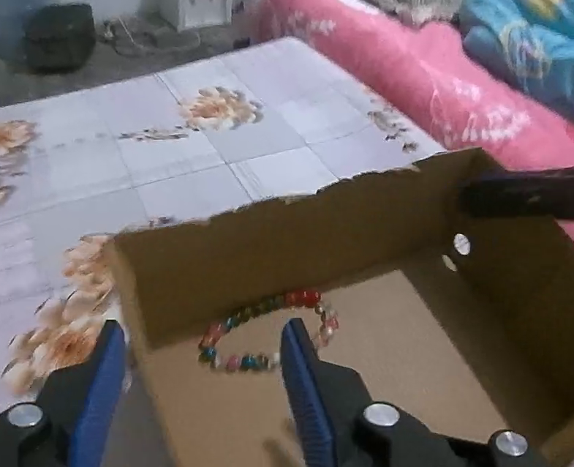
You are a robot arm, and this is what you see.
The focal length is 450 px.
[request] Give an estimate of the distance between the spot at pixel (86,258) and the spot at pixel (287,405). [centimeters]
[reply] approximately 20.4 cm
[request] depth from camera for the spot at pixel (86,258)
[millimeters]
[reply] approximately 351 mm
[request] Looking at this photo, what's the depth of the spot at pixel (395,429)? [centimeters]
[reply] approximately 7.7 cm
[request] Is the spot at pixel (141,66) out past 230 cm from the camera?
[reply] nope
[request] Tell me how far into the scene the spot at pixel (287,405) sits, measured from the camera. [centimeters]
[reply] approximately 29.3 cm
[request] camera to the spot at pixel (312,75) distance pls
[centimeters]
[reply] approximately 61.2 cm
